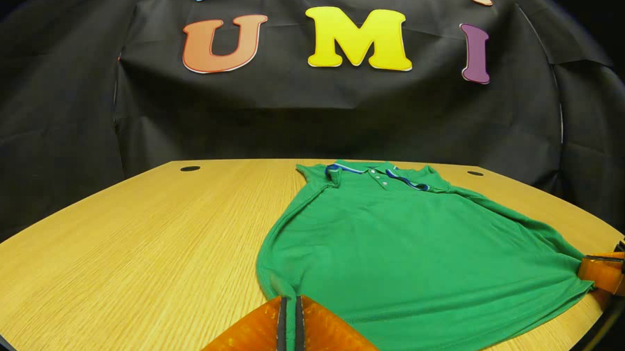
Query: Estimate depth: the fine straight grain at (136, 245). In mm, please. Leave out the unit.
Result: 189
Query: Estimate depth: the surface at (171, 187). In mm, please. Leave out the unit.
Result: 384
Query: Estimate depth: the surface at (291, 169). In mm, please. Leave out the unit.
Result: 523
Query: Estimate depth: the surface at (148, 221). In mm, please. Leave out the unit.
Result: 245
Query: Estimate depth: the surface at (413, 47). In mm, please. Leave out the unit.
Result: 589
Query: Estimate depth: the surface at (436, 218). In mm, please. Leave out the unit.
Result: 279
